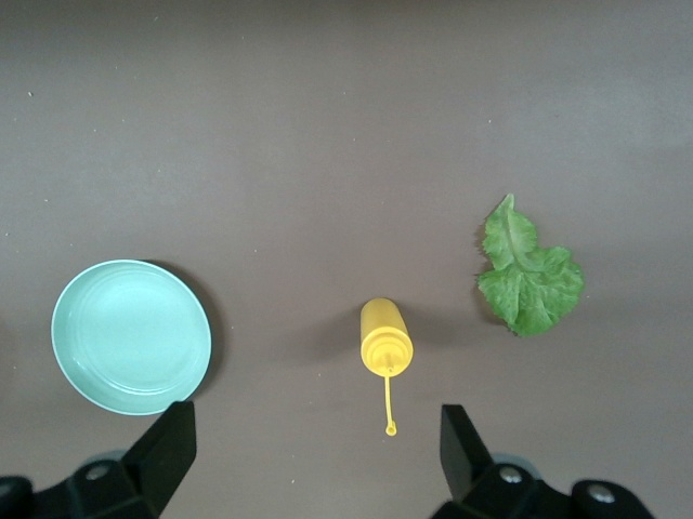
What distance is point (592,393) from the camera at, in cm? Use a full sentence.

Seen from the camera, point (592,393) lies at a depth of 53.3 cm.

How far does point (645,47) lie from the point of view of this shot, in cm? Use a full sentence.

The depth of point (645,47) is 47.2 cm.

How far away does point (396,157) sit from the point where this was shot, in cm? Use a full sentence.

Point (396,157) appears at a camera distance of 49.7 cm.

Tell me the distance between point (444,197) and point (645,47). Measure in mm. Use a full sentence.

From point (444,197) to point (645,47) it is 280 mm.

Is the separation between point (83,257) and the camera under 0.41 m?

No.

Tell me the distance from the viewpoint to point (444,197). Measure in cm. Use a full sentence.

Relative to the camera, point (444,197) sits at a depth of 50.2 cm.

